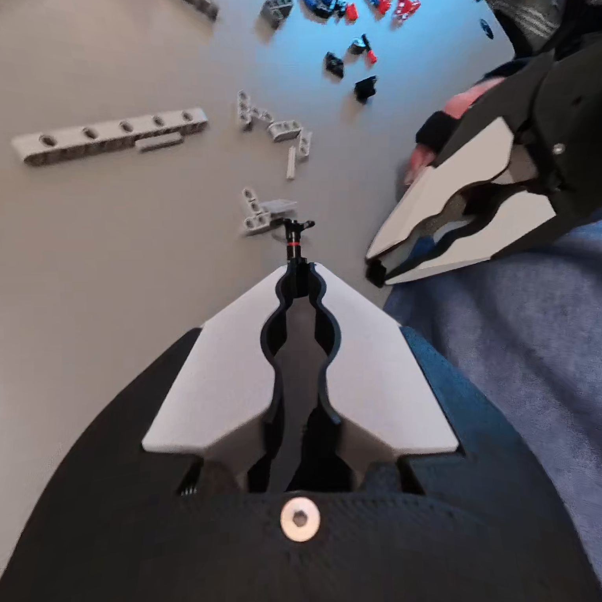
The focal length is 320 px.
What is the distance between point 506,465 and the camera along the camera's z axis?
6.0cm

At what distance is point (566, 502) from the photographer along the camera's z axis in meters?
0.130

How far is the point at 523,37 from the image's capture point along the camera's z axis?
4.984 ft

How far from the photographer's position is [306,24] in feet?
0.821

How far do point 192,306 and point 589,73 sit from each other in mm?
228

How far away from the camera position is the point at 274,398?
7.3 cm

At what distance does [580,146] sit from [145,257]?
0.756ft

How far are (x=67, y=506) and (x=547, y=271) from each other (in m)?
0.232

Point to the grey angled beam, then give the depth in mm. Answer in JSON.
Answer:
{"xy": [256, 212], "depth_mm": 174}

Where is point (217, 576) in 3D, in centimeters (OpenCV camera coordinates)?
(-1.1, 3.8, 4.4)

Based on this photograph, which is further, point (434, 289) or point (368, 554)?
point (434, 289)

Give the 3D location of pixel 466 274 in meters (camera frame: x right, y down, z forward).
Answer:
(0.111, -0.017, 0.211)

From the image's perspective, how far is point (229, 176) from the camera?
179mm

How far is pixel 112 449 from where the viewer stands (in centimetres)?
6.3

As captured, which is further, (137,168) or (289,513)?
(137,168)

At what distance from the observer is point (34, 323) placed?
118mm

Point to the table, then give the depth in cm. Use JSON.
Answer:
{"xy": [88, 248], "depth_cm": 13.4}

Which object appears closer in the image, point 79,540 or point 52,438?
point 79,540

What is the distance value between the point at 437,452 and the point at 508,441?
0.050 ft
